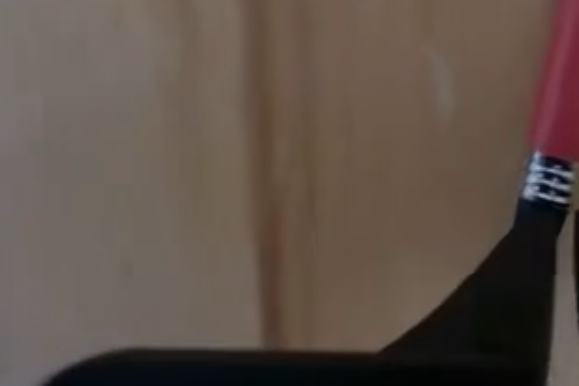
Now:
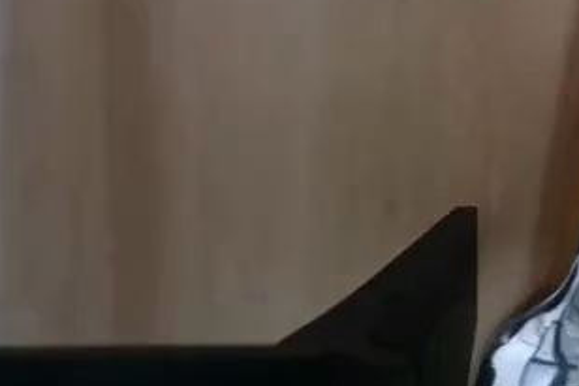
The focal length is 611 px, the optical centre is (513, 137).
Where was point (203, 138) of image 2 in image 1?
out of view
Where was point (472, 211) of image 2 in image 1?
on the gripper
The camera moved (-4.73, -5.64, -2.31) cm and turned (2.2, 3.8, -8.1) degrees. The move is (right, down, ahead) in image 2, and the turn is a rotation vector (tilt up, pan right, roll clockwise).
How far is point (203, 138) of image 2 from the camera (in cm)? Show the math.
Same point in image 1: out of view, so can't triangulate
Depth by eye ≈ 10.6 cm
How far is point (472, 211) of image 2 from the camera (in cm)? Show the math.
Same point in image 1: it moves with the camera, so can't triangulate
Depth by eye ≈ 10.5 cm
